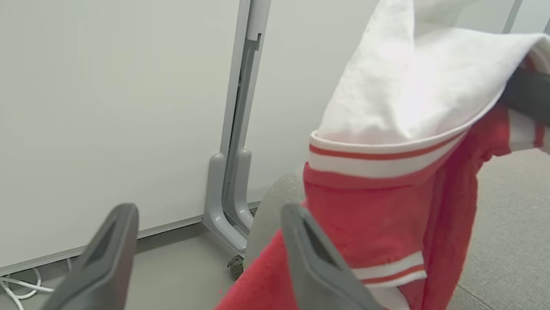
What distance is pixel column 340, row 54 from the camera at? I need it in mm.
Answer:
988 mm
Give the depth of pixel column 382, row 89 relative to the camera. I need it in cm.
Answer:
15.9 cm
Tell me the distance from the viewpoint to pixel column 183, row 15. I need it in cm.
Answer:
68.6 cm
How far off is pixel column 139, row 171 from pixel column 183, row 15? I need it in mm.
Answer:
311 mm
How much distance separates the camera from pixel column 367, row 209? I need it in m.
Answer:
0.178 m
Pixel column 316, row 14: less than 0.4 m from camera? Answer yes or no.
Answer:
no
